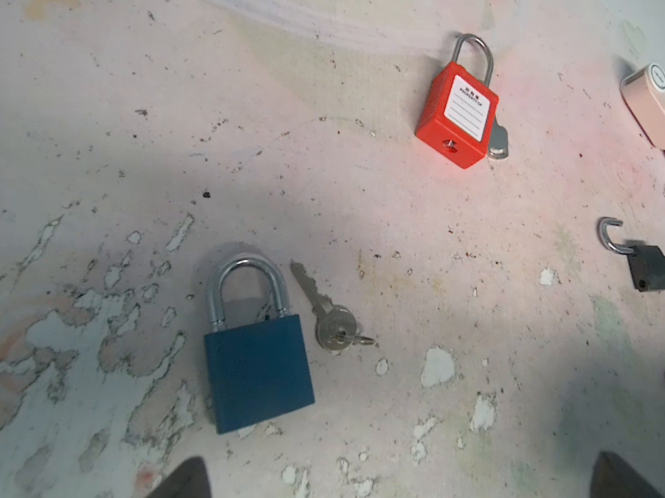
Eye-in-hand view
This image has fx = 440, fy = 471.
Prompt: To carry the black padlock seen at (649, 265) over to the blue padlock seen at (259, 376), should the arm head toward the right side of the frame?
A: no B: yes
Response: A

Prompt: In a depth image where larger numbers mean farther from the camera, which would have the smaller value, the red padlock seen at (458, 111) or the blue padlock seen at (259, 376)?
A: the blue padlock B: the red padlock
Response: A

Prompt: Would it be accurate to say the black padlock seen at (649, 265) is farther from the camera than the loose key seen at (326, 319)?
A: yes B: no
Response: A

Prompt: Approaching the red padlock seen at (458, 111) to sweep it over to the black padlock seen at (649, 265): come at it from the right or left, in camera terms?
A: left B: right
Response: A

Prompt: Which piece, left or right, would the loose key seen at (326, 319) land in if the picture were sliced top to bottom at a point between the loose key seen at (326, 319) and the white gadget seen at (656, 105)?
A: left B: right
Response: A

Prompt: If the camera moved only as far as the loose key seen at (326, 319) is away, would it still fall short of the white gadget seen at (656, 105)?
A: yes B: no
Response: A

